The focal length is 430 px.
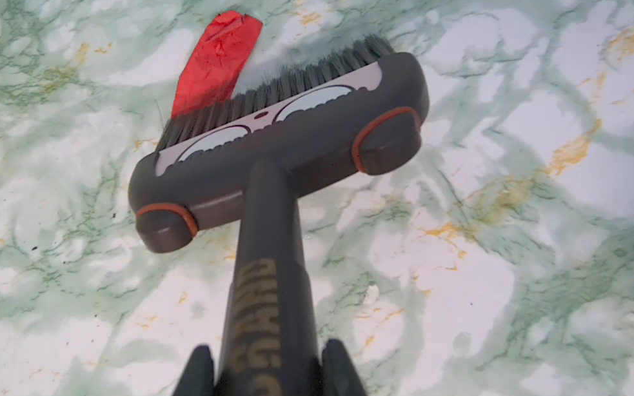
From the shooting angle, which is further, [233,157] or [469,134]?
[469,134]

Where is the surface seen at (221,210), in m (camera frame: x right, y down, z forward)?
(-0.039, 0.004, 0.175)

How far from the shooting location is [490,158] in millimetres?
254

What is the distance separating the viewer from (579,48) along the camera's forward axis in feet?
0.823

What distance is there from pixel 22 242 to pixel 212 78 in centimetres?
16.8

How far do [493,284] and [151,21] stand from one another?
25.5cm

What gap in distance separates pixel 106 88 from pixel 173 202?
0.498ft

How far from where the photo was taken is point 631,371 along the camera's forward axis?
24.7 centimetres

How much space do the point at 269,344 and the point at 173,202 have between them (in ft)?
0.329

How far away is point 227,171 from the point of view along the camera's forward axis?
0.564 feet

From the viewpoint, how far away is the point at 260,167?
0.541ft

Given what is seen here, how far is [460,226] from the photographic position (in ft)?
0.835

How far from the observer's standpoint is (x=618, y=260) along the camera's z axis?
0.813ft

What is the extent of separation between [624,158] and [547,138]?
0.037 m

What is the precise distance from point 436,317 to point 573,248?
0.251ft

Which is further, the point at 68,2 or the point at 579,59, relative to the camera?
the point at 68,2

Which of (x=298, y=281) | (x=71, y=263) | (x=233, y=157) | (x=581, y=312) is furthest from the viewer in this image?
(x=71, y=263)

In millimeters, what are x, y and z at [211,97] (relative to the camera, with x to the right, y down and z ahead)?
(-66, -60, 262)

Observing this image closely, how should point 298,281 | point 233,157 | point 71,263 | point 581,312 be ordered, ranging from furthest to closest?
point 71,263 > point 581,312 > point 233,157 > point 298,281

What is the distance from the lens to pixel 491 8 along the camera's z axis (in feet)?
0.837

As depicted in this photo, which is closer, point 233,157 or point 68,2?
point 233,157

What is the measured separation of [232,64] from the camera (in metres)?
0.262

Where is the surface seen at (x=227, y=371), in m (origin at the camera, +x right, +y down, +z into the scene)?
(-0.017, 0.030, 0.086)
